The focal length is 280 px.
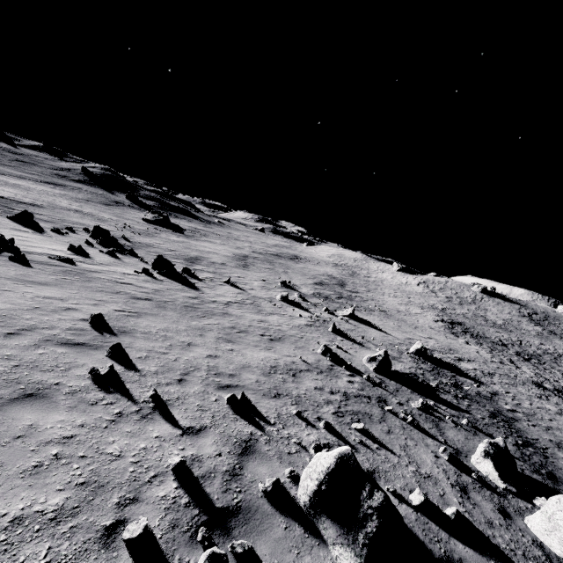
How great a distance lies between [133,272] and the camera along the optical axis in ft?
63.2

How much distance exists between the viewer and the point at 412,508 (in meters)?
6.10

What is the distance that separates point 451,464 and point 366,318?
68.8 ft

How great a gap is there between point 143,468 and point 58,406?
2.05 metres

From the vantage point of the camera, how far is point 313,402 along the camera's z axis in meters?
9.30

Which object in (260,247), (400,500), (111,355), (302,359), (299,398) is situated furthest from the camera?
(260,247)

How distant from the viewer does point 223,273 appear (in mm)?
30516

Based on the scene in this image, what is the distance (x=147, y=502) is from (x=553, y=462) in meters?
16.1

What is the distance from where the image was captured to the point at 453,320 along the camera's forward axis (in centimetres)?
4569

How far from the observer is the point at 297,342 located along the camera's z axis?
1544 cm

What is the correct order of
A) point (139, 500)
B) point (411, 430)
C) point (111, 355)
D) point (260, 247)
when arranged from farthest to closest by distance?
1. point (260, 247)
2. point (411, 430)
3. point (111, 355)
4. point (139, 500)

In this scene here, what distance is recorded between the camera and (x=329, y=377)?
1215 cm

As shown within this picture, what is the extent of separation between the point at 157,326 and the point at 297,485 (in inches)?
302

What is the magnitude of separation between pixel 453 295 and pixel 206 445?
245 ft

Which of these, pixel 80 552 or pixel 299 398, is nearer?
pixel 80 552

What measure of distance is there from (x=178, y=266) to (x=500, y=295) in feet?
263

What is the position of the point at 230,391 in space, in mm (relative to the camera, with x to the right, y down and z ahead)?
(-1436, 3109, 7992)

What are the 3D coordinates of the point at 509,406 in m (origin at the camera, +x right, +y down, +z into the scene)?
(13.79, 7.57, 17.00)

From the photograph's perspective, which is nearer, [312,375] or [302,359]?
[312,375]

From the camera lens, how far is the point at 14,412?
15.1 feet

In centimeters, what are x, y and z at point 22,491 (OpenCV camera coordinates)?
(-322, 261, 350)

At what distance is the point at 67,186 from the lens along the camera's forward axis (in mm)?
71438

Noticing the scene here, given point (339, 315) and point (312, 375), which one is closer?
point (312, 375)
